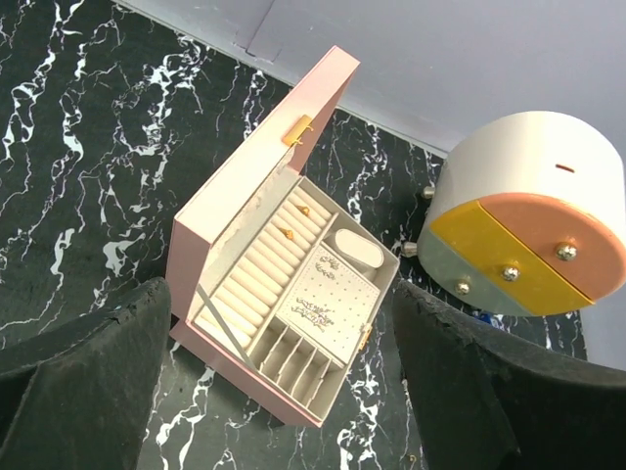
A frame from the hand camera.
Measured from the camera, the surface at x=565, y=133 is 54.4 cm away.
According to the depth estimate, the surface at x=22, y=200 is 42.0 cm from the camera.
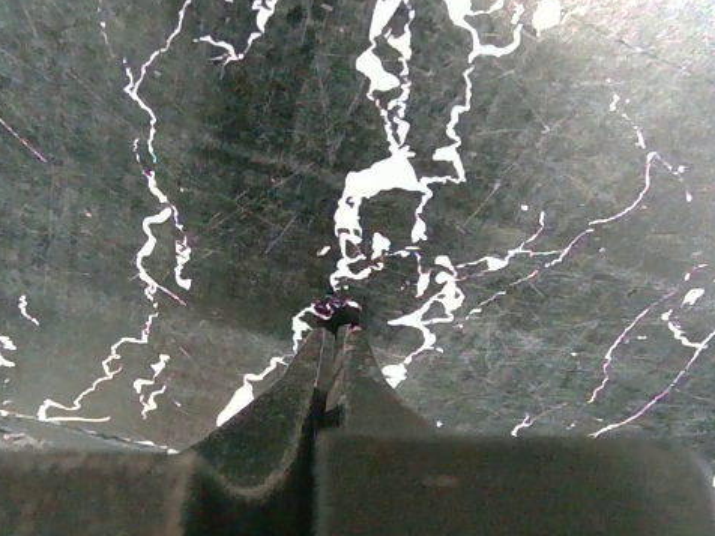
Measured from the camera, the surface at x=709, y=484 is 3.3 cm away.
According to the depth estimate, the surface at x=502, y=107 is 11.2 cm from the camera.
